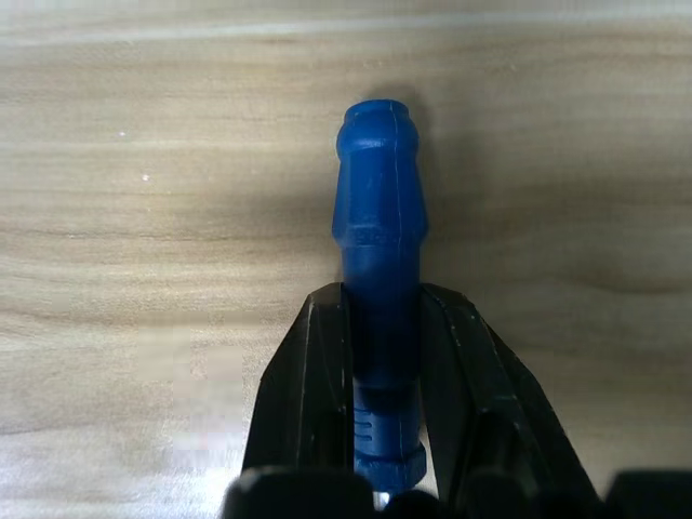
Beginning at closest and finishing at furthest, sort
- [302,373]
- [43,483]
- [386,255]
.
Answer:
[302,373] < [386,255] < [43,483]

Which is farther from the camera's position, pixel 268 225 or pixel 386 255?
pixel 268 225

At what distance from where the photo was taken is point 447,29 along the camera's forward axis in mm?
112

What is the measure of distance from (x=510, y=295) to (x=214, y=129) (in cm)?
8.9

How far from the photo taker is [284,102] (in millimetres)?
113

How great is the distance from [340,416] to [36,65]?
0.13 metres

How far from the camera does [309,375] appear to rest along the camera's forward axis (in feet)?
0.22

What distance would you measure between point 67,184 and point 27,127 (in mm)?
20

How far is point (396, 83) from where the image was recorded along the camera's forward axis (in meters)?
0.11

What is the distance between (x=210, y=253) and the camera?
0.11 metres

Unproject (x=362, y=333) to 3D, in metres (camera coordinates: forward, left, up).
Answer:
(0.094, -0.004, -0.016)

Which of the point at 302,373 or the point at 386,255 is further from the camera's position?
the point at 386,255

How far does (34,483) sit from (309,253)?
0.09 metres

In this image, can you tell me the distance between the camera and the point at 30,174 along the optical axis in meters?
0.11

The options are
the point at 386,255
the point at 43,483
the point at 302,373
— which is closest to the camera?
the point at 302,373

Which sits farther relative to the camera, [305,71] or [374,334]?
[305,71]

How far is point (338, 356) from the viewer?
0.232 ft

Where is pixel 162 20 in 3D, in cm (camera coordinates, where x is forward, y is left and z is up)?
(11.5, 5.0, 6.6)

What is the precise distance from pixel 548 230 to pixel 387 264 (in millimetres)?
48

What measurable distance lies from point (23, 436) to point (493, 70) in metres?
0.16

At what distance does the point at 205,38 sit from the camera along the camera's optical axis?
0.376 ft

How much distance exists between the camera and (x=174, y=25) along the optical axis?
115 millimetres

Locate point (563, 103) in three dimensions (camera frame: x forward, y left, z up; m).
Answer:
(0.111, -0.057, 0.042)
